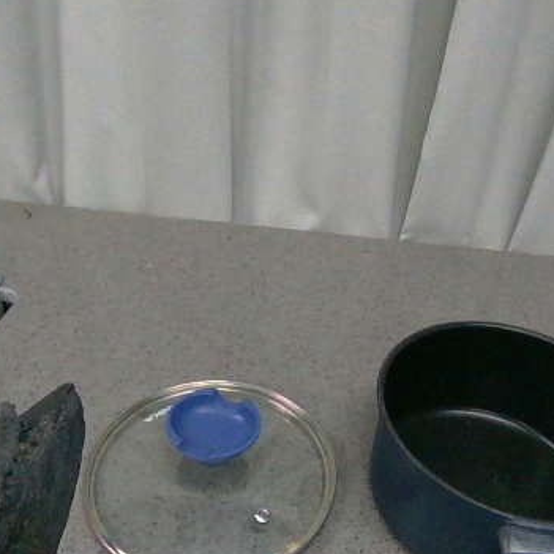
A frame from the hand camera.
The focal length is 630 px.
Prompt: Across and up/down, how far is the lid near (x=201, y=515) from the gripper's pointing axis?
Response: Shift 6.2 centimetres left and 25.6 centimetres down.

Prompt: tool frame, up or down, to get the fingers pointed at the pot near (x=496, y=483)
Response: You'd move down.

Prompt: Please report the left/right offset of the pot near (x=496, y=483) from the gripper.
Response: Roughly 13.7 centimetres right for the pot.

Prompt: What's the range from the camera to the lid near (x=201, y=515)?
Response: Estimated at 40.1 centimetres.

